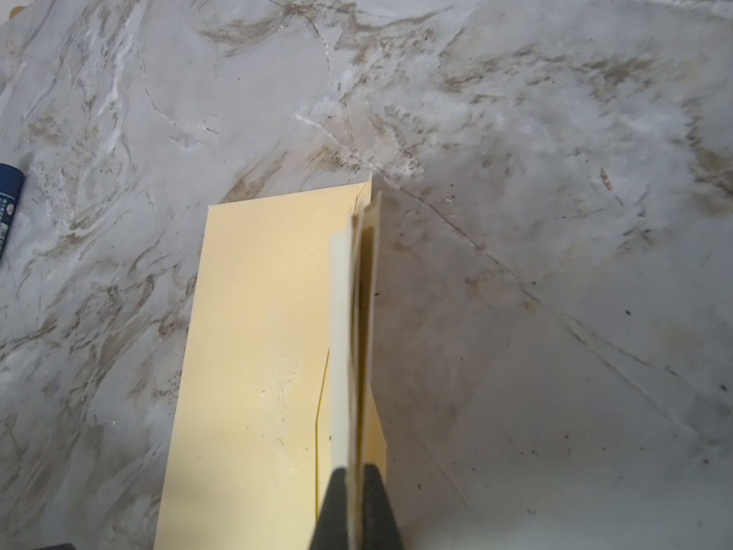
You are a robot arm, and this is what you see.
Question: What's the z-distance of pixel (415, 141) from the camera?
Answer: about 20.6 centimeters

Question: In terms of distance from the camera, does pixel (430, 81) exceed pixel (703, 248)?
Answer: yes

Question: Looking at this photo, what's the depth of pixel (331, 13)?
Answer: about 25.0 centimeters

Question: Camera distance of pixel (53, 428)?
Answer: about 27.6 centimeters

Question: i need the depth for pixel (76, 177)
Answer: about 33.3 centimeters

